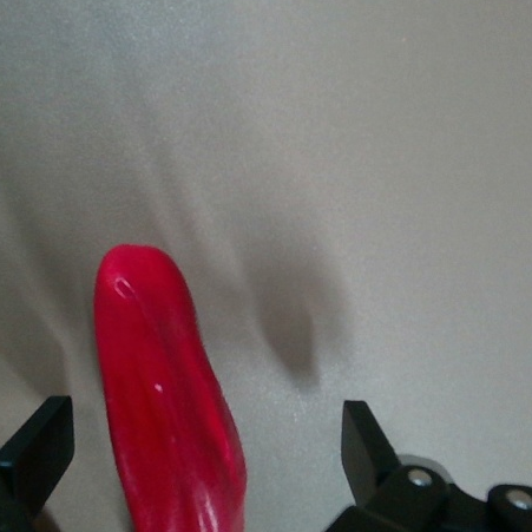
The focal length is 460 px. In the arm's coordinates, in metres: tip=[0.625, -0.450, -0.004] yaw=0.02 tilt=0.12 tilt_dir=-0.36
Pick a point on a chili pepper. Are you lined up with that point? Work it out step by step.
Chili pepper: at (175, 437)
Spot straight below the gripper: (208, 426)
Gap right in the image ≈ -0.011 m
Gap up in the image ≈ 0.015 m, after correcting for the viewing angle (in raw pixels, the point is below the landing spot)
Image right, in the arm's axes = (cos(yaw), sin(yaw)) = (cos(0.02), sin(0.02)) = (1.000, 0.020)
Image up, in the arm's axes = (-sin(yaw), cos(yaw)) = (-0.020, 1.000)
Move = gap right * image right + gap up * image up = -0.011 * (1.000, 0.020) + 0.015 * (-0.020, 1.000) = (-0.011, 0.015) m
Goal = tip + move = (0.625, -0.450) + (-0.011, 0.015) = (0.614, -0.435) m
Length of the move = sqrt((-0.011)^2 + 0.015^2) = 0.019 m
Lined up (within 0.02 m)? 0.019 < 0.02, so yes
